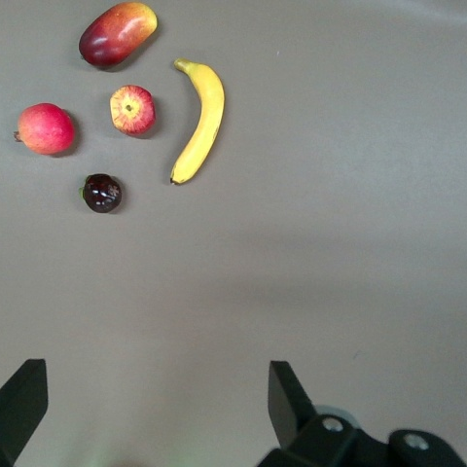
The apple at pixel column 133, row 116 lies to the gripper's left.
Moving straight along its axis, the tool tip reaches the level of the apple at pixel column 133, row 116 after 39.7 centimetres.
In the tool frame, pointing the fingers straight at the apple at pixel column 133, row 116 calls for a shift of 5.9 centimetres left and 20.3 centimetres up.
